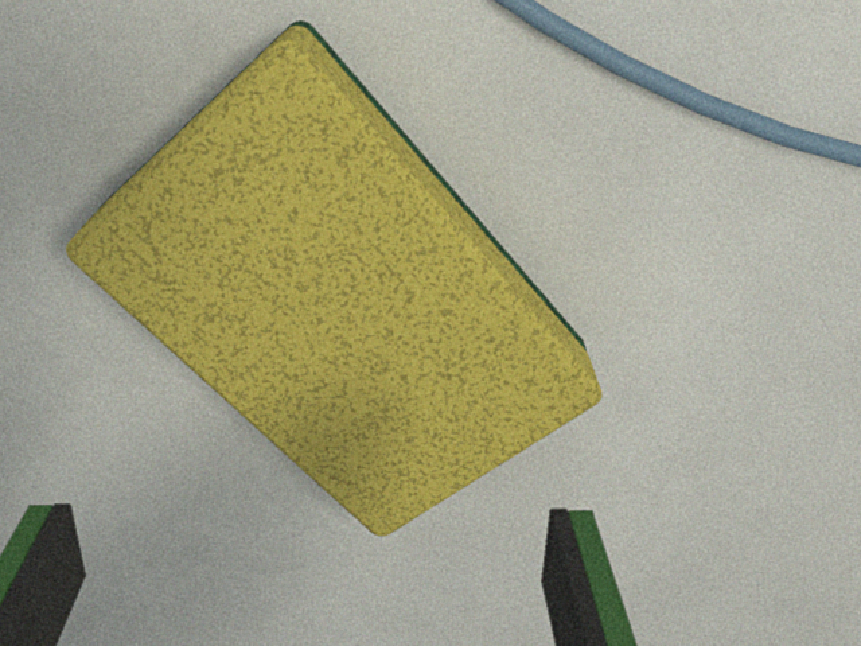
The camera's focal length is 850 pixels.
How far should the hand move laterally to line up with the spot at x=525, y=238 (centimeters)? Estimate: 4.5cm to the right.
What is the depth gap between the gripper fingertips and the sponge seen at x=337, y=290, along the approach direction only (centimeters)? 7.9cm ahead.
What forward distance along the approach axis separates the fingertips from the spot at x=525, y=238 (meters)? 0.104m ahead.
